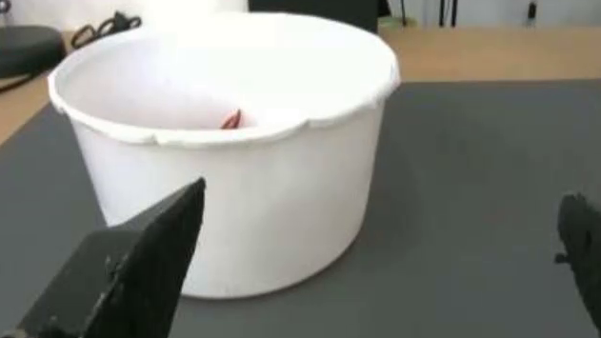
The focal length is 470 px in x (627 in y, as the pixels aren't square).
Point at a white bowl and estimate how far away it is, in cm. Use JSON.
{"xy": [146, 96], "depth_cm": 38.4}
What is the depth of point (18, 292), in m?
0.294
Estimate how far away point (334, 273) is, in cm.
31.5
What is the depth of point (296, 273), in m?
0.296
